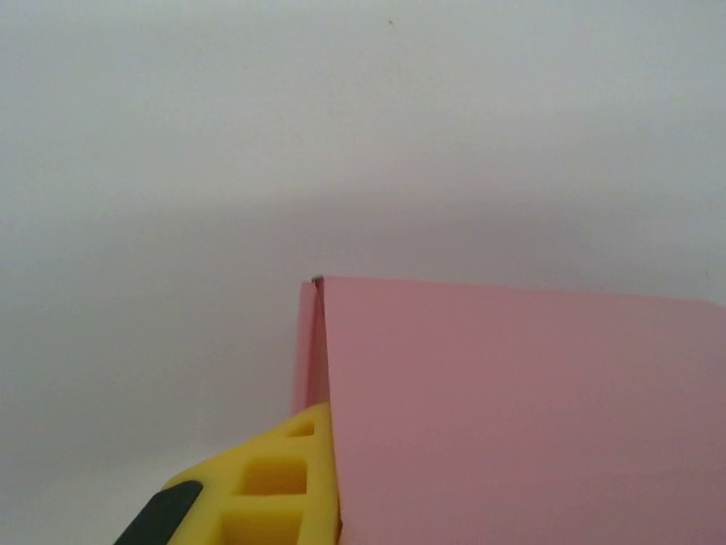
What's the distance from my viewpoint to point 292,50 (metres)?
about 0.215 metres
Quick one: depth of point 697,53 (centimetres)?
about 26.2 centimetres
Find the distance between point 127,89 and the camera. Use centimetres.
about 19.5 centimetres
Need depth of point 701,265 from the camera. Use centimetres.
about 21.9 centimetres
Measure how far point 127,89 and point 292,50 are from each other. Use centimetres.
about 7.8 centimetres
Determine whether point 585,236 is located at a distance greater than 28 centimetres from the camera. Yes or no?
no
